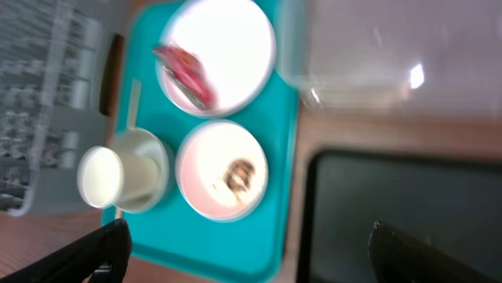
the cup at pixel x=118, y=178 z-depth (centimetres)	31.7
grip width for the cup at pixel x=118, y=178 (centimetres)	6.6
